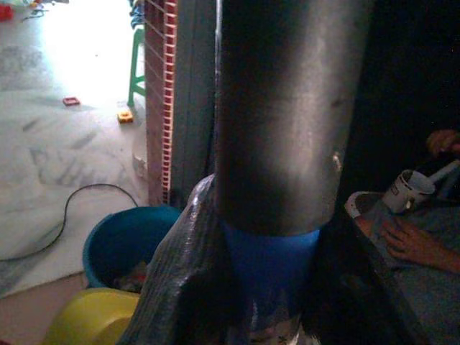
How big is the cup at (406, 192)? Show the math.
Physical size ≈ 11.2 cm
Opposite edges: (389, 209), (424, 176)
Size in pixels = √((424 - 389)² + (209 - 176)²) = 48 px
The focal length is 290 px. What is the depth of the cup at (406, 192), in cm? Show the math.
Distance from the camera = focal length · physical size / size in pixels = 290 · 11.2 / 48 = 67.7 cm
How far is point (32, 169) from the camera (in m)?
1.147
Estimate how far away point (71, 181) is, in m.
1.128
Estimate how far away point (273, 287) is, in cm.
6.4
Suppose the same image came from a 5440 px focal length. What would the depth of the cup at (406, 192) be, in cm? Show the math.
Distance from the camera = focal length · physical size / size in pixels = 5440 · 11.2 / 48 = 1269.3 cm
